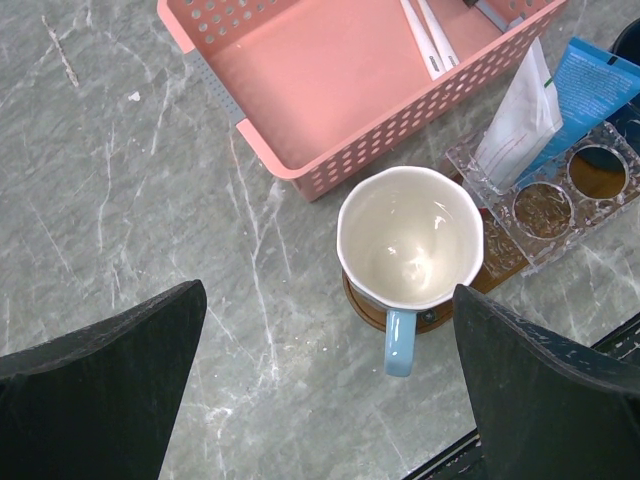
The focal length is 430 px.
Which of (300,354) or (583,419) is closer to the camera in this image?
(583,419)

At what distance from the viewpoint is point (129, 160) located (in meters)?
0.43

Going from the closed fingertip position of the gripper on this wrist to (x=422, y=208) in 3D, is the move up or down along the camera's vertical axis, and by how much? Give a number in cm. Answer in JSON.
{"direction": "up", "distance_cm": 3.8}

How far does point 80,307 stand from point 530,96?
0.40 meters

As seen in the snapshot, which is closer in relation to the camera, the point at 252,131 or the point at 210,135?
the point at 252,131

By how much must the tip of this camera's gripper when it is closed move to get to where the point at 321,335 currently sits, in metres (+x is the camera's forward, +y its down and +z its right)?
(0.218, 0.063, -0.001)

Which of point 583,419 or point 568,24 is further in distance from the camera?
point 568,24

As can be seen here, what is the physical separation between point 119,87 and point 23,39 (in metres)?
0.13

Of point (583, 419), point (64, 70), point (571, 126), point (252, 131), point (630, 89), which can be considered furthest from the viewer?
point (64, 70)

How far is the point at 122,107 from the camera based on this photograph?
0.45m

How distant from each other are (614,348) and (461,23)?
33.2cm

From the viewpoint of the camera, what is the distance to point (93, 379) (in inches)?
3.43

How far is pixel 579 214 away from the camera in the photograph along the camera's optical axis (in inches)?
10.28

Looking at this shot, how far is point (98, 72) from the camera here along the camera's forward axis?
1.515 feet

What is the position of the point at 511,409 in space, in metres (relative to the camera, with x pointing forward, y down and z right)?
(0.094, 0.038, 0.043)

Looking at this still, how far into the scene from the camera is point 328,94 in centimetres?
42.1

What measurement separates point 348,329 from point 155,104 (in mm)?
295

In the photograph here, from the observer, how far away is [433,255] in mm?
284

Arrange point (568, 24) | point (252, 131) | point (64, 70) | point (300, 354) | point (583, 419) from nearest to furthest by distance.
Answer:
point (583, 419) < point (252, 131) < point (300, 354) < point (568, 24) < point (64, 70)

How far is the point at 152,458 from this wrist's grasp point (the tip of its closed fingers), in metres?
0.07

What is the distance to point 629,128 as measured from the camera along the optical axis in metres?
0.28

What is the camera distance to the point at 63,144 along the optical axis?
0.44 meters

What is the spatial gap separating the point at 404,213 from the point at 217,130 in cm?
23.3

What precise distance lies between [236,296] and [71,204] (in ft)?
0.62

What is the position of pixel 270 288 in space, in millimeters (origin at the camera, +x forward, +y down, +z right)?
(383, 43, -43)

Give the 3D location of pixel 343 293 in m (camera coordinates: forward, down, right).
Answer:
(0.374, 0.046, 0.021)

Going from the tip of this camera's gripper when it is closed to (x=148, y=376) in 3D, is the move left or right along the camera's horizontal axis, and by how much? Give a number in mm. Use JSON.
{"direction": "left", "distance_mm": 46}
